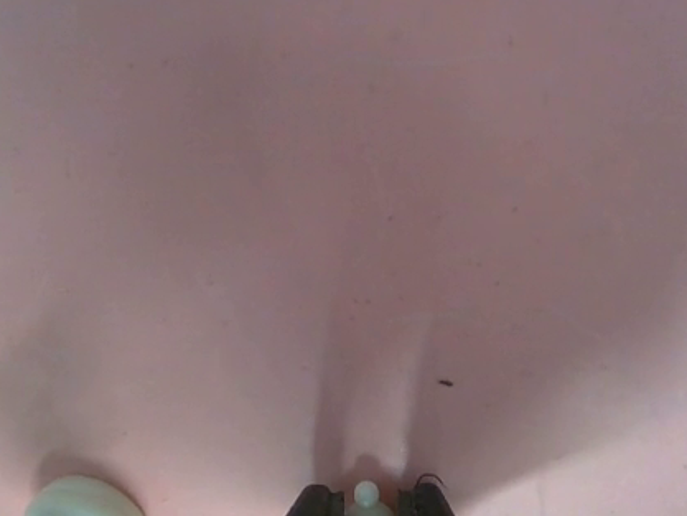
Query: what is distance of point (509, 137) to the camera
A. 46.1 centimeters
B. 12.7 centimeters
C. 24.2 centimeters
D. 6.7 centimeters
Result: D.
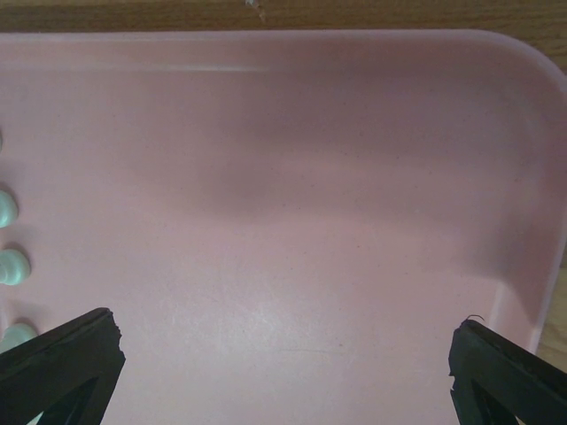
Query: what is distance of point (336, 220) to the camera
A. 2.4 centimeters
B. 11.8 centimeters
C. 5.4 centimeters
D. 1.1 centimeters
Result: B.
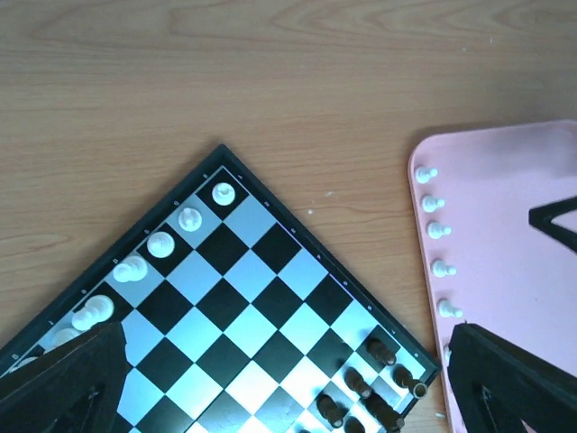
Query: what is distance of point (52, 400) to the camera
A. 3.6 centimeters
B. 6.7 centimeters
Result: B.
